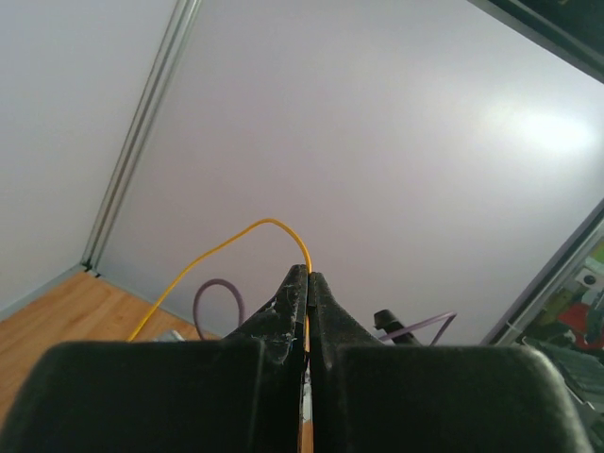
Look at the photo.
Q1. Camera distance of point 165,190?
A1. Approximately 0.889 metres

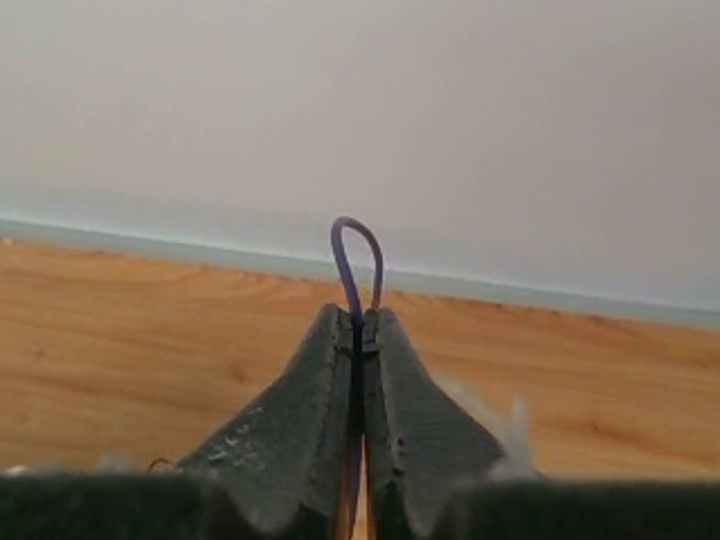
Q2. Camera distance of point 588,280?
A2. Approximately 0.631 metres

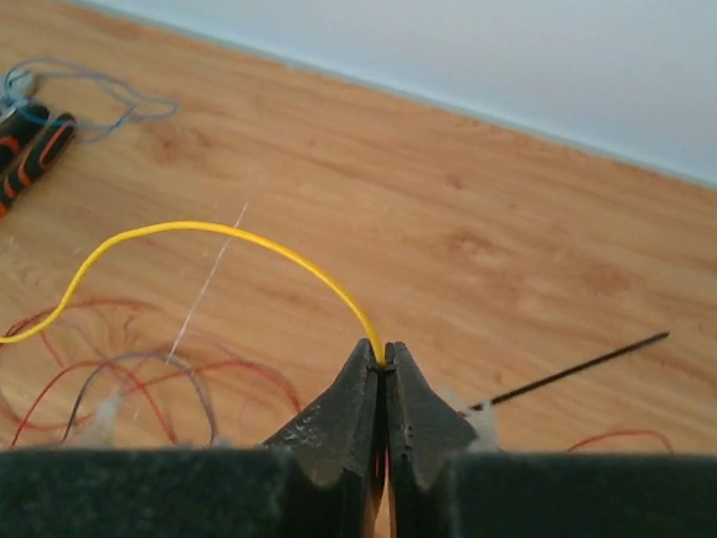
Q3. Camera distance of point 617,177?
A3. Approximately 0.528 metres

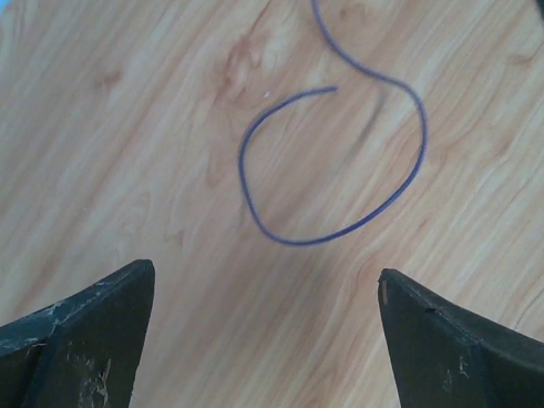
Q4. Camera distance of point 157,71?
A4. Approximately 0.222 metres

